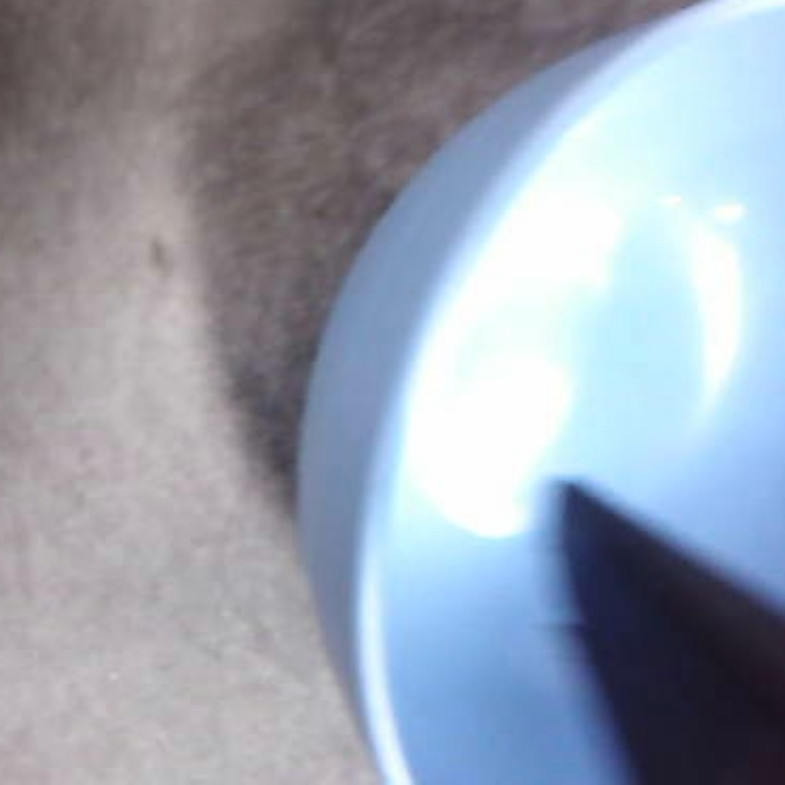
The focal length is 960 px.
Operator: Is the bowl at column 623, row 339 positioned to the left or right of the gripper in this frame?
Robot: right
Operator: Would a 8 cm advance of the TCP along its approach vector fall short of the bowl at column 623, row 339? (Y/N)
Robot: N
